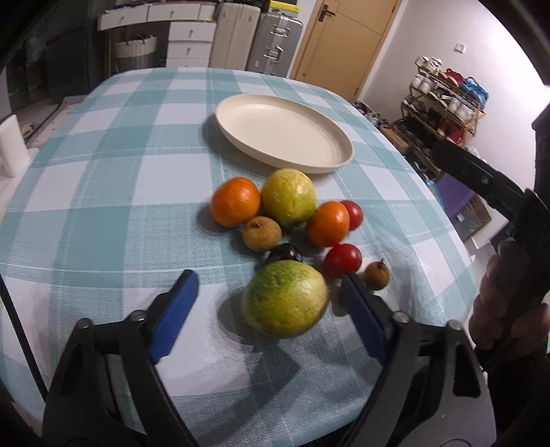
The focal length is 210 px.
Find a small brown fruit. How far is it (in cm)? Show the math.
Position in the image: (262, 233)
Edge pixels: (244, 226), (279, 242)
Apparent span = √((279 − 244)² + (242 − 226)²) = 38 px
True span ≈ 3.2 cm
Distance = focal length × true span / apparent span = 210 × 3.2 / 38 = 17.7 cm
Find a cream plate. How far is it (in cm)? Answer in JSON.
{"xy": [281, 132], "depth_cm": 34.0}
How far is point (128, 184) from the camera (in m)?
0.200
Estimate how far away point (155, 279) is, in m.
0.152
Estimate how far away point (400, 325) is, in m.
0.061
